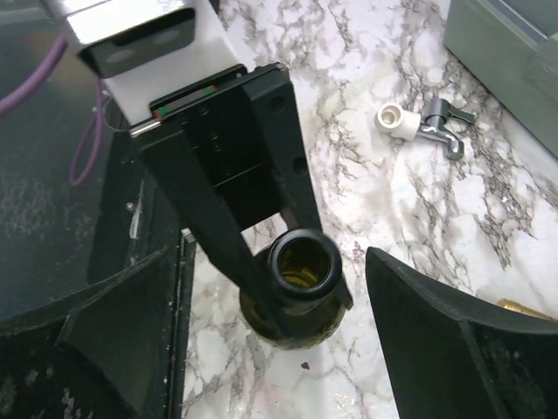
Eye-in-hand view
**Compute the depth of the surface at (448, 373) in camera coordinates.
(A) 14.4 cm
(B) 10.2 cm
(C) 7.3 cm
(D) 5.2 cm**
(C) 7.3 cm

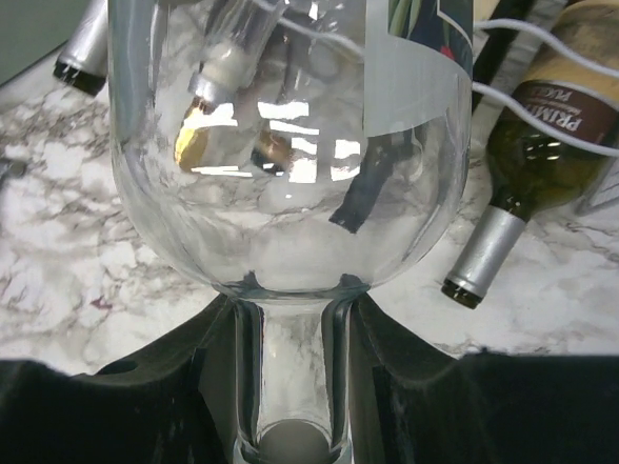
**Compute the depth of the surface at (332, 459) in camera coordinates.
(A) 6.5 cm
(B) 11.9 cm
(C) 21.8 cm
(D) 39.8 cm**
(B) 11.9 cm

